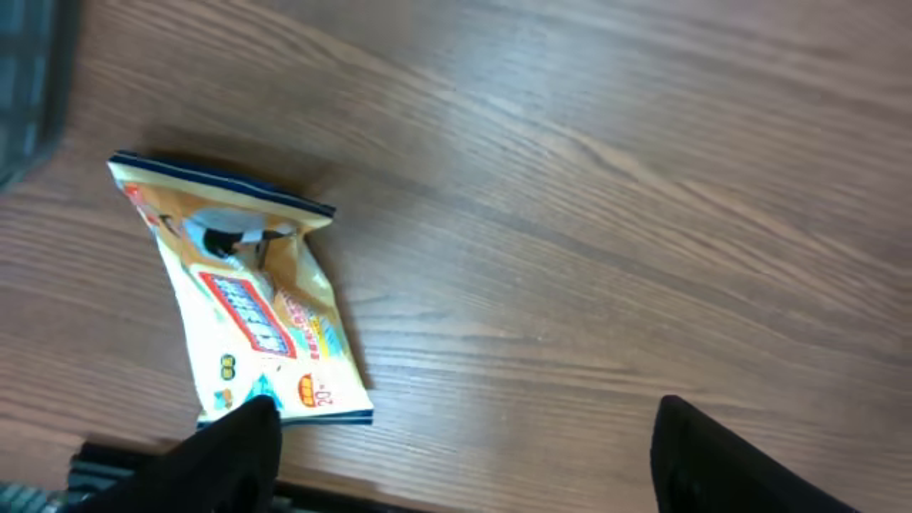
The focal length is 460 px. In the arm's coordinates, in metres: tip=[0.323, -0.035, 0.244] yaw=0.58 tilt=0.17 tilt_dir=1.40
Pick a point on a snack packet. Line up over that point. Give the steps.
Snack packet: pixel (267, 344)
Spot straight below the gripper: (416, 188)
Error right in the picture ≈ -0.113 m
Error up in the picture ≈ -0.109 m
Picture right, in the arm's axes = (cos(yaw), sin(yaw)) = (cos(0.58), sin(0.58)) = (0.836, 0.548)
Picture up, in the arm's axes = (-sin(yaw), cos(yaw)) = (-0.548, 0.836)
Move = error right × picture right + error up × picture up = -0.113 × (0.836, 0.548) + (-0.109) × (-0.548, 0.836) = (-0.035, -0.153) m
Target = tip + move = (0.323, -0.035) + (-0.035, -0.153) = (0.288, -0.188) m
Distance to move = √((-0.035)² + (-0.153)²) = 0.157 m
Lined up before moving (within 0.02 m)? 0.157 ≥ 0.02, so no
